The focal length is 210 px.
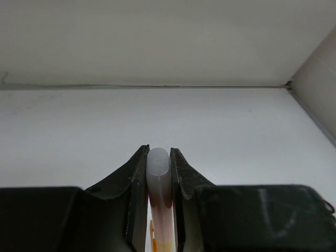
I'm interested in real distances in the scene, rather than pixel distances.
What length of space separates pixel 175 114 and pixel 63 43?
35.2cm

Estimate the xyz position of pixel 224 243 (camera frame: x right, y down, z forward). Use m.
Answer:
(0.008, 0.016, 0.029)

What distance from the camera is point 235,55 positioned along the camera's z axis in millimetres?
688

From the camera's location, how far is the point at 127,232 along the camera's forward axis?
2.39 inches

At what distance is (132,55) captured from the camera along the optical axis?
0.590 meters

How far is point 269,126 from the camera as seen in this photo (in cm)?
69.9

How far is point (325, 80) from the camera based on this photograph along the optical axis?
0.788m

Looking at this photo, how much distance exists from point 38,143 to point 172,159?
1.533ft

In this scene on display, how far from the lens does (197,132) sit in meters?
0.608

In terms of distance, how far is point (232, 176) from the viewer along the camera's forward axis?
1.769 ft

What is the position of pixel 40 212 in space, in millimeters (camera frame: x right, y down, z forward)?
(-20, 13, 32)

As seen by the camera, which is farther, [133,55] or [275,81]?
[275,81]

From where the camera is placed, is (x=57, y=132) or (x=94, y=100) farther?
(x=94, y=100)

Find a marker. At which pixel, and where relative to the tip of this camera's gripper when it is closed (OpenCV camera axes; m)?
(159, 173), offset (0.001, 0.006, -0.046)

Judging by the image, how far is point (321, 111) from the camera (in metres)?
0.815

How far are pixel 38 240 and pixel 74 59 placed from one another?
2.001 feet

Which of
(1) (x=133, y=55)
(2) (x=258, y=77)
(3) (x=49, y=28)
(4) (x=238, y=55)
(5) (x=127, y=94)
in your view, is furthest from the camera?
(2) (x=258, y=77)

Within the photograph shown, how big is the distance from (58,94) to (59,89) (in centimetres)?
2.2
